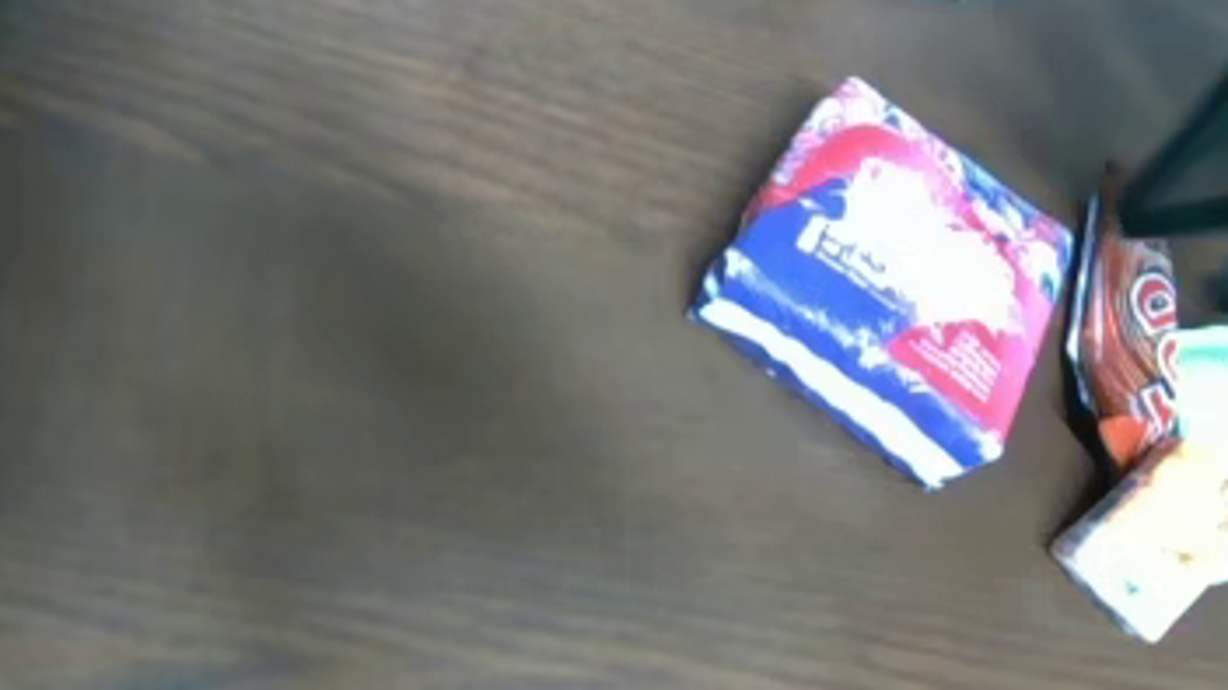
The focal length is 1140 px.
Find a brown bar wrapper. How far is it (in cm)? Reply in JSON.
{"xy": [1128, 285], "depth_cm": 52.2}
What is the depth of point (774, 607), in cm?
44.5
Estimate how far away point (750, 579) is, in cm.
44.6
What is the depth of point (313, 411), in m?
0.410
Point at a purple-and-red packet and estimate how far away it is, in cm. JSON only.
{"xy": [886, 271], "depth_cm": 45.0}
